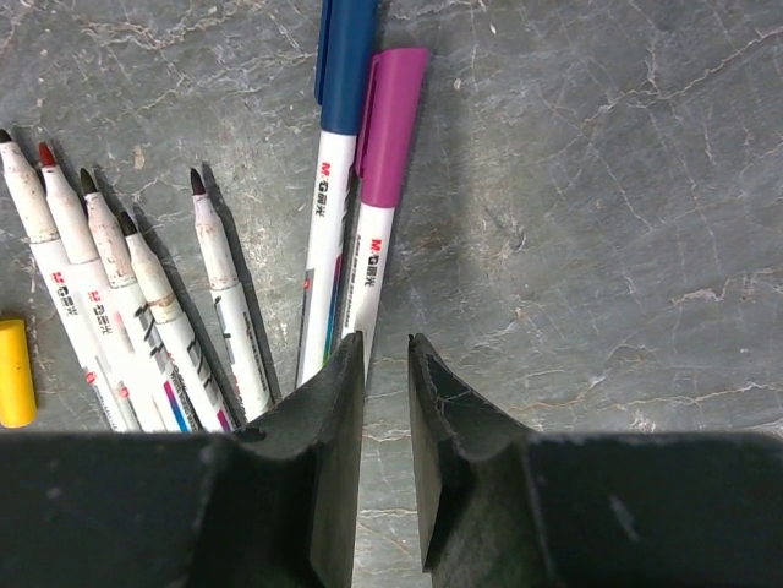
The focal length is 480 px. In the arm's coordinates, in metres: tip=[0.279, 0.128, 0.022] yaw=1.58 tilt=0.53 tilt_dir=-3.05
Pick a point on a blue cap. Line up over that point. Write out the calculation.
Blue cap: at (346, 49)
Spot straight below the gripper: (387, 332)
Error right in the image: about -0.009 m
Error up in the image: about 0.084 m
Image right, in the arm's axes = (cos(yaw), sin(yaw)) = (cos(1.58), sin(1.58)) = (-0.009, 1.000)
Image up, in the arm's axes = (-sin(yaw), cos(yaw)) = (-1.000, -0.009)
Move = error right * image right + error up * image up = -0.009 * (-0.009, 1.000) + 0.084 * (-1.000, -0.009) = (-0.084, -0.010) m
Goal = tip + move = (0.279, 0.128) + (-0.084, -0.010) = (0.195, 0.118) m
Length of the move = sqrt((-0.084)^2 + (-0.010)^2) = 0.085 m
Already lined up (within 0.02 m)? 0.085 >= 0.02, so no
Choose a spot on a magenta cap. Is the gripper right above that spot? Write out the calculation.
Magenta cap: at (389, 116)
Spot straight below the gripper: (387, 332)
Error right in the image: about 0.001 m
Error up in the image: about 0.068 m
Image right, in the arm's axes = (cos(yaw), sin(yaw)) = (cos(1.58), sin(1.58)) = (-0.009, 1.000)
Image up, in the arm's axes = (-sin(yaw), cos(yaw)) = (-1.000, -0.009)
Move = error right * image right + error up * image up = 0.001 * (-0.009, 1.000) + 0.068 * (-1.000, -0.009) = (-0.068, 0.000) m
Goal = tip + move = (0.279, 0.128) + (-0.068, 0.000) = (0.211, 0.128) m
Length of the move = sqrt((-0.068)^2 + 0.000^2) = 0.068 m
Lined up (within 0.02 m)? 0.068 >= 0.02, so no
